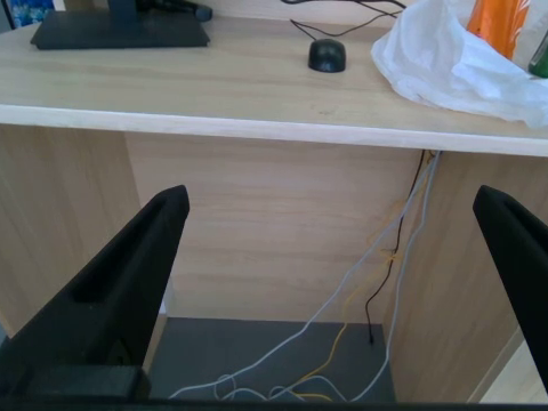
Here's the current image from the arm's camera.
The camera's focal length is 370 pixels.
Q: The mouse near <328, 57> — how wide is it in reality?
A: Roughly 0.047 metres.
